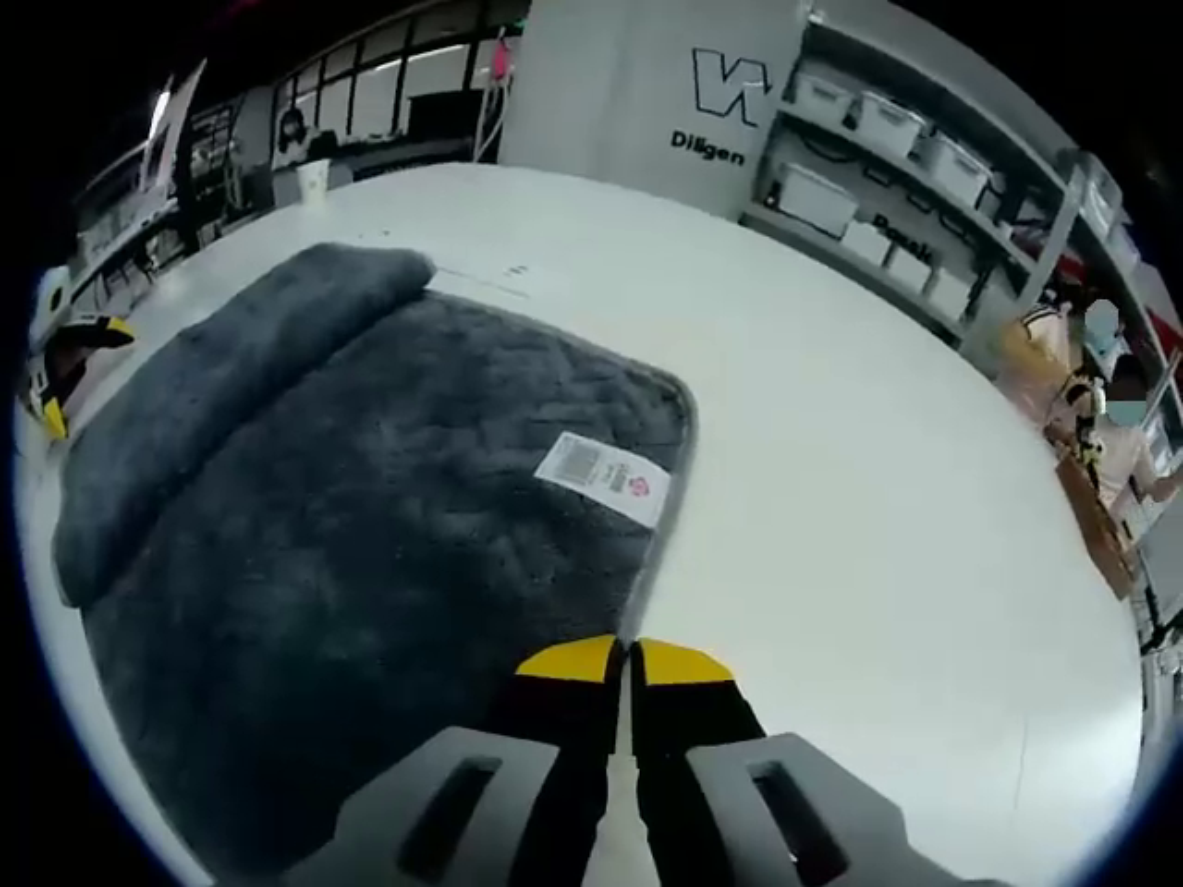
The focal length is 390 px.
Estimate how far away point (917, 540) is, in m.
0.184
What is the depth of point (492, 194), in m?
0.493
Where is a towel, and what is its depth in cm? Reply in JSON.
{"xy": [333, 536], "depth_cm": 11.8}
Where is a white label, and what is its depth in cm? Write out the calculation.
Position in the image: (601, 477)
Edges: (551, 449), (664, 501)
Apparent span = √((664 − 551)² + (501 − 449)²) = 124 px
Real span ≈ 5.2 cm
Depth = focal length × real span ÷ apparent span = 390 × 5.2 ÷ 124 = 16.4 cm
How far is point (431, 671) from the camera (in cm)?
9.9
